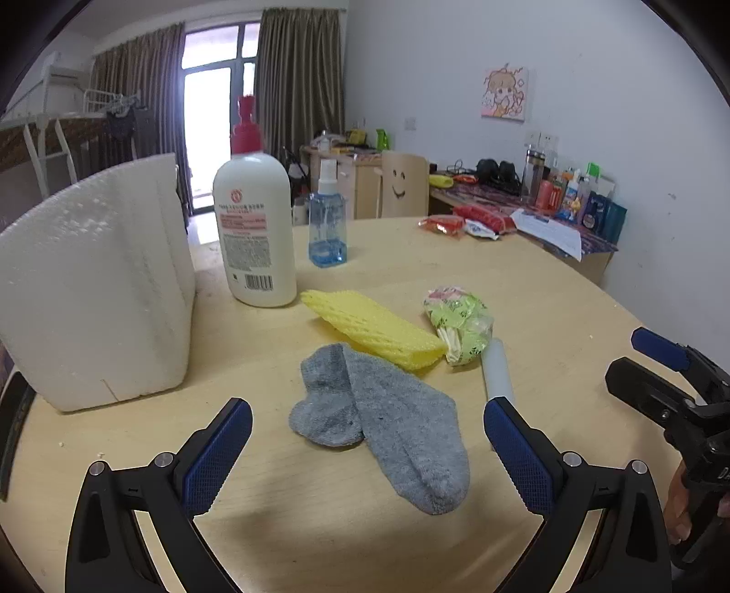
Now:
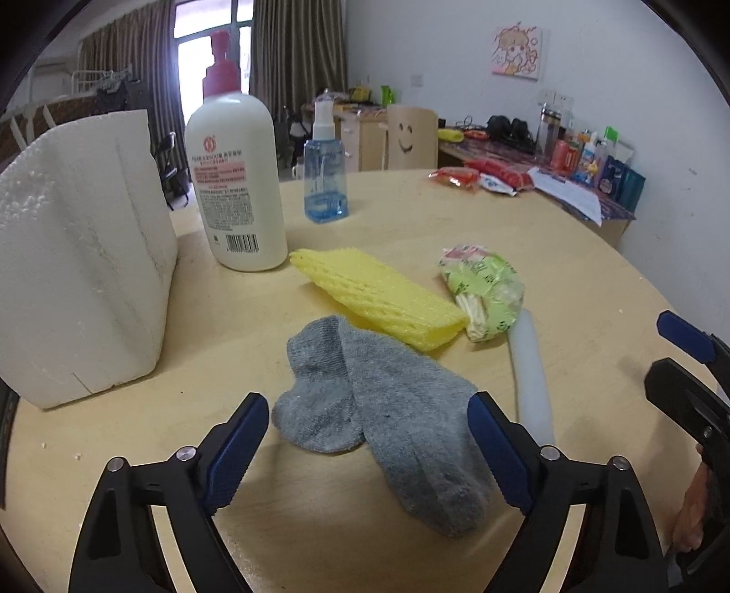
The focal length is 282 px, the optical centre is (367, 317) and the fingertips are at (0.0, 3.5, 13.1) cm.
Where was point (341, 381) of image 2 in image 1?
[344, 395]
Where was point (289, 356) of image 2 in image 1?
[303, 374]
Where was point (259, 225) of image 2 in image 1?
[275, 268]
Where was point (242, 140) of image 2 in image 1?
[264, 195]
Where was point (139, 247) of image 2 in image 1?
[172, 278]
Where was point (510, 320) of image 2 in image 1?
[481, 346]
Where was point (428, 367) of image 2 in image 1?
[412, 382]
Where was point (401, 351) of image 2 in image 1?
[391, 370]
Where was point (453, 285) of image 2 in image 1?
[435, 321]
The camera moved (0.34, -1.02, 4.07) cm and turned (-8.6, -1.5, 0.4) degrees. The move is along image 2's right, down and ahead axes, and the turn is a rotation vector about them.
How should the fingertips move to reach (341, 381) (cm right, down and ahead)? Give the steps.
Match in image 1: (344, 395)
Lens distortion: small
Without the rotation = (344, 395) rotated by (8.6, 1.5, -0.4) degrees = (352, 351)
Parallax in y = 351 - 381 = -30 px
Pixels from centre = 351 - 317 = 34 px
Depth = (focal length · move down - pixels from centre · move ahead) / parallax = (282 · (-1.02) - 34 · 4.07) / (-30) = (-287.64 - 138.38) / (-30) = -426.02 / (-30) = 14.2 cm
Right of the camera = (x - centre x) · depth / focal length = (341 - 367) · 14.2 / 282 = -1.3 cm
Down from the camera = (y - centre y) · depth / focal length = (381 - 317) · 14.2 / 282 = 3.2 cm
From the fingertips = (right, down, depth) - fingertips = (-1.3, 3.2, 14.2) - (0.0, 3.5, 13.1) = (-1.3, -0.3, 1.1) cm
Is that point where the fingertips would close? maybe
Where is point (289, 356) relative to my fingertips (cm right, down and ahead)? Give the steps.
Match in image 1: (303, 374)
Lens distortion: small
Without the rotation = (303, 374) rotated by (8.6, 1.5, -0.4) degrees = (312, 331)
Parallax in y = 331 - 356 = -25 px
Pixels from centre = 331 - 317 = 14 px
Depth = (focal length · move down - pixels from centre · move ahead) / parallax = (282 · (-1.02) - 14 · 4.07) / (-25) = (-287.64 - 56.98) / (-25) = -344.62 / (-25) = 13.8 cm
Right of the camera = (x - centre x) · depth / focal length = (289 - 367) · 13.8 / 282 = -3.8 cm
Down from the camera = (y - centre y) · depth / focal length = (356 - 317) · 13.8 / 282 = 1.9 cm
From the fingertips = (right, down, depth) - fingertips = (-3.8, 1.9, 13.8) - (0.0, 3.5, 13.1) = (-3.8, -1.6, 0.7) cm
Is that point where the fingertips would close? maybe
